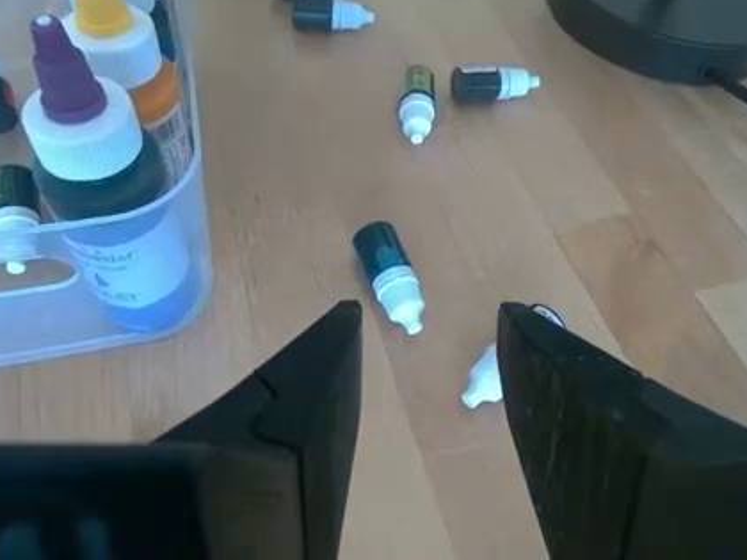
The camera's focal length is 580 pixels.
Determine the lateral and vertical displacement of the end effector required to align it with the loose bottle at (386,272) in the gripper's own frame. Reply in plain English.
Go 0.8 cm to the left and 3.6 cm down.
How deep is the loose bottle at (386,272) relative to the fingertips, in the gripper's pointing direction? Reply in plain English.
Roughly 11.3 cm ahead of the tips.
